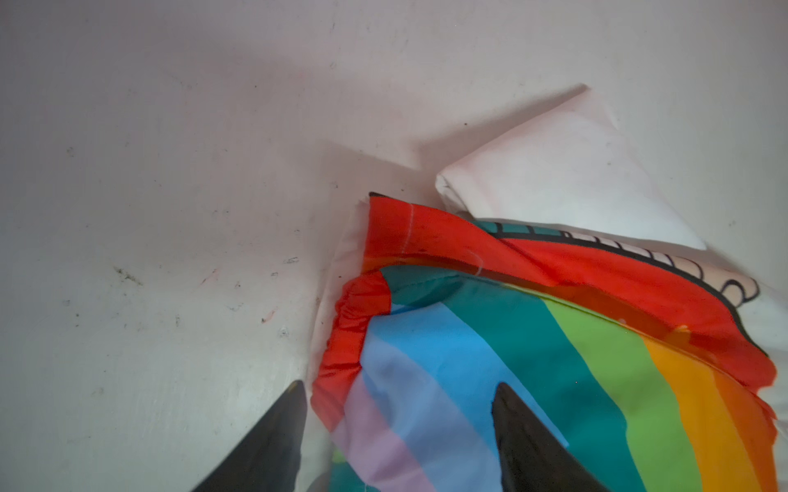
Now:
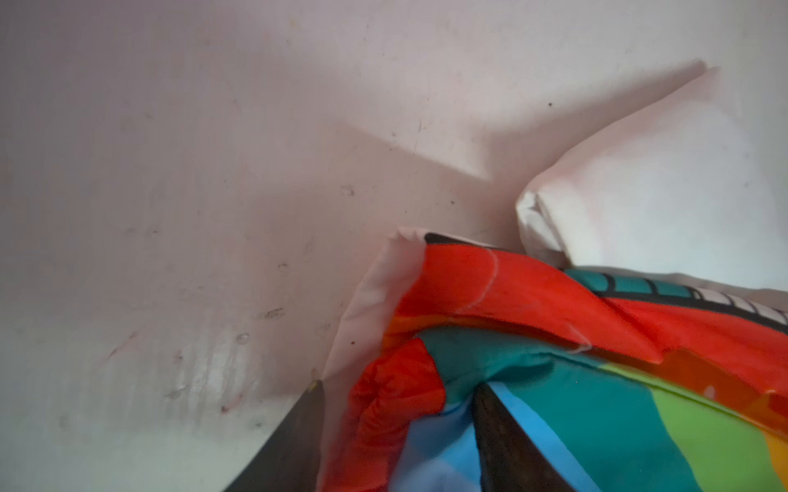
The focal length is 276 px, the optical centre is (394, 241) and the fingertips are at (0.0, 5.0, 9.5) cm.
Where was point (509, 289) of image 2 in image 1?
[422, 227]
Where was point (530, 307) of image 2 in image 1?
[438, 239]
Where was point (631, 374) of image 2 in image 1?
[525, 289]
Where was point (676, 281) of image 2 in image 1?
[554, 228]
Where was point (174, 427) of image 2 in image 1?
[236, 330]
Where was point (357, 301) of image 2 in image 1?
[340, 249]
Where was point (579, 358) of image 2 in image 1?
[484, 278]
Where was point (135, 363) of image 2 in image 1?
[215, 288]
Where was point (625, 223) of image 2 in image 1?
[505, 190]
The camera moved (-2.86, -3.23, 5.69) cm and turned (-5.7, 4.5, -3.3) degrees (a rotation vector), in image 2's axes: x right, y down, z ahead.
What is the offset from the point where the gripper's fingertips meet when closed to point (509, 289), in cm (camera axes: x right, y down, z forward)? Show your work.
In image 1: (422, 227)
Lens distortion: small
Corrected for the turn = (422, 227) rotated by (5.7, -4.5, 3.3) degrees = (402, 200)
Parallax in x = 402 - 509 = -107 px
Pixels from centre = 402 - 394 = 8 px
Depth = (focal length * move right - pixels from centre * move ahead) / parallax = (276 * (-2.86) - 8 * 5.69) / (-107) = (-789.36 - 45.52) / (-107) = -834.88 / (-107) = 7.8 cm
Right of the camera = (x - centre x) * depth / focal length = (509 - 394) * 7.8 / 276 = 3.2 cm
Down from the camera = (y - centre y) * depth / focal length = (289 - 241) * 7.8 / 276 = 1.4 cm
Offset = (right, down, depth) - fingertips = (3.2, 1.4, 7.8) - (0.0, 5.0, 9.5) = (3.2, -3.6, -1.7) cm
Between the fingers? no
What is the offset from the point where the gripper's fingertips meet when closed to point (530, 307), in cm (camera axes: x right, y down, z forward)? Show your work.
In image 1: (438, 239)
Lens distortion: small
Corrected for the turn = (438, 239) rotated by (5.7, -4.5, 3.3) degrees = (417, 213)
Parallax in x = 417 - 530 = -113 px
Pixels from centre = 417 - 394 = 23 px
Depth = (focal length * move right - pixels from centre * move ahead) / parallax = (276 * (-2.86) - 23 * 5.69) / (-113) = (-789.36 - 130.87) / (-113) = -920.23 / (-113) = 8.1 cm
Right of the camera = (x - centre x) * depth / focal length = (530 - 394) * 8.1 / 276 = 4.0 cm
Down from the camera = (y - centre y) * depth / focal length = (307 - 241) * 8.1 / 276 = 1.9 cm
Offset = (right, down, depth) - fingertips = (4.0, 1.9, 8.1) - (0.0, 5.0, 9.5) = (4.0, -3.1, -1.4) cm
Between the fingers? no
